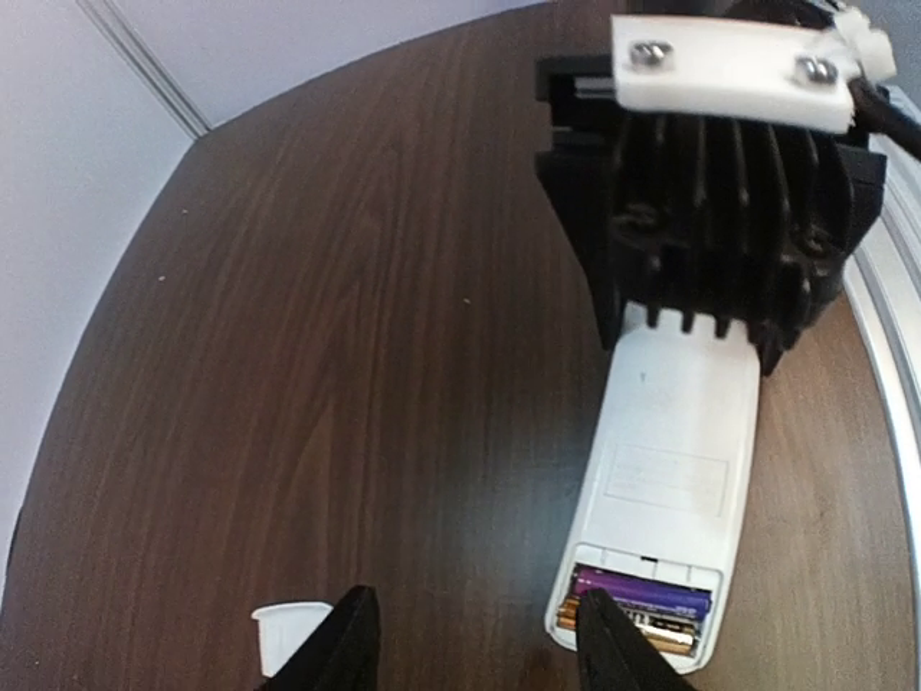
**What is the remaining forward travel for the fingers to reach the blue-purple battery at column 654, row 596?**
2.6 cm

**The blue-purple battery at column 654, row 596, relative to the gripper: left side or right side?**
right

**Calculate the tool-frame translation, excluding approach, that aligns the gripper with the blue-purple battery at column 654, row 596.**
right by 5.4 cm and down by 3.3 cm

